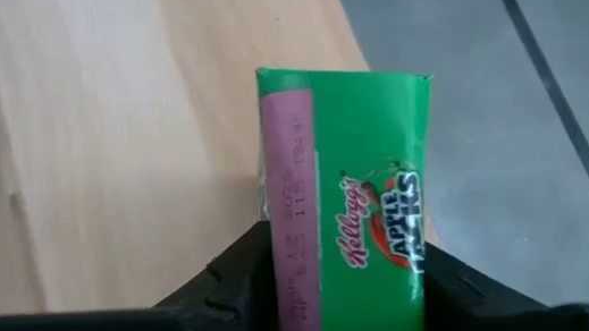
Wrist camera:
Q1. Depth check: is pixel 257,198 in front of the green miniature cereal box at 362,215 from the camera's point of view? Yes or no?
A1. No.

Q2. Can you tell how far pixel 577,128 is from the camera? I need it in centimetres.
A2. About 144.8 cm from the camera.

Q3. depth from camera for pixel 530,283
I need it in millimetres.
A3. 1259 mm.

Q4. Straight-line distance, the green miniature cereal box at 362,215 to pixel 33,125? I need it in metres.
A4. Roughly 0.183 m.

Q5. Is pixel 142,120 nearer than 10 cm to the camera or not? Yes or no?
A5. No.

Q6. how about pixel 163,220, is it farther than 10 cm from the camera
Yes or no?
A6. Yes.

